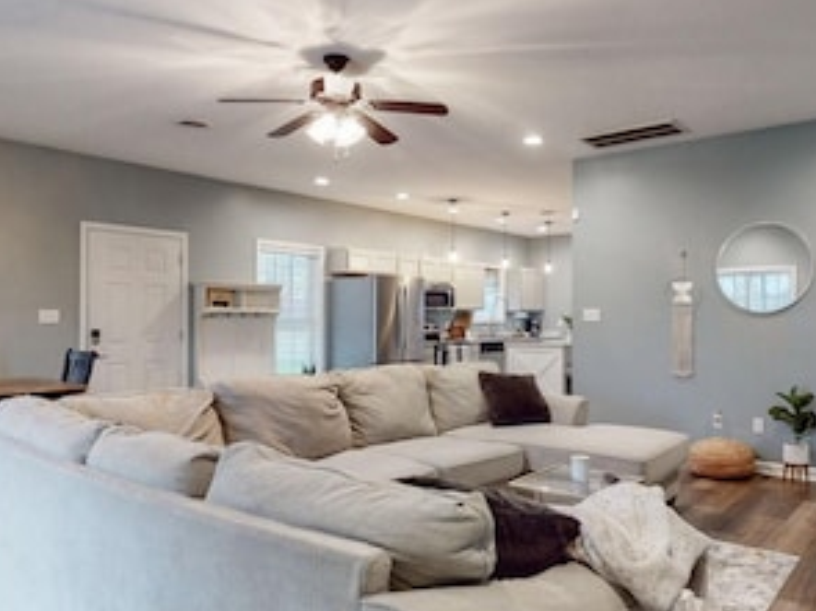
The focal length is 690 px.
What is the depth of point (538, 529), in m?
1.53
